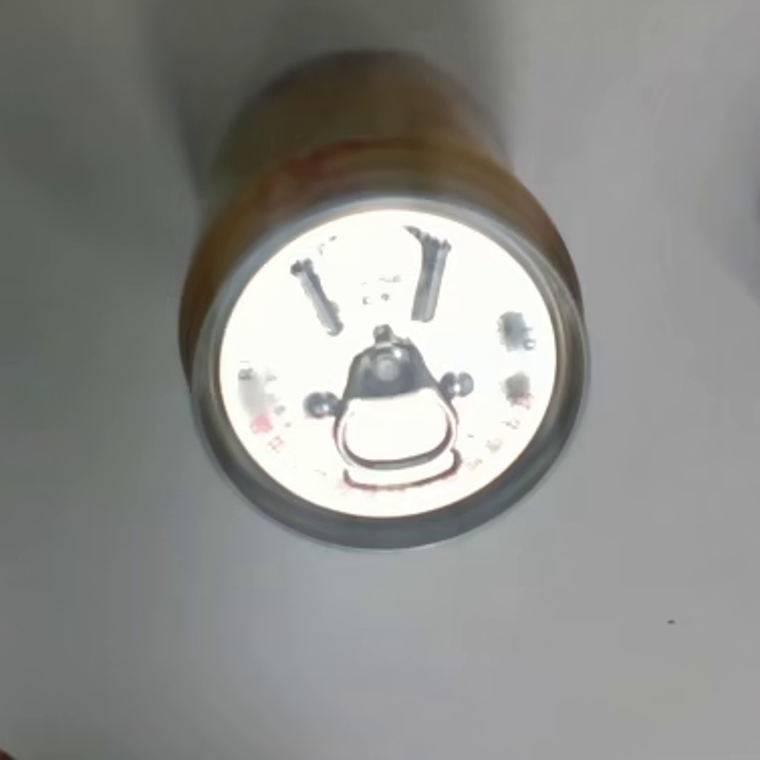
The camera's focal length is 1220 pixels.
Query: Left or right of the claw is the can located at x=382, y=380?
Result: right
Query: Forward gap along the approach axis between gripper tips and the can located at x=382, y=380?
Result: 3 in
